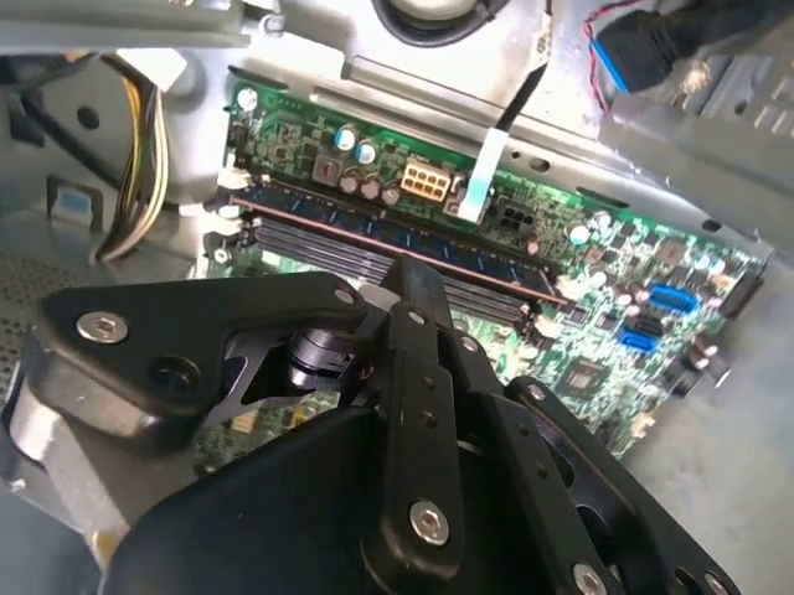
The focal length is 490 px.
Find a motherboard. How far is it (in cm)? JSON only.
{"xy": [586, 296], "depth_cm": 23.1}
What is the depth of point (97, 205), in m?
0.234
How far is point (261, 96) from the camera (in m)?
0.198
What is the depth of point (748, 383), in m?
0.214
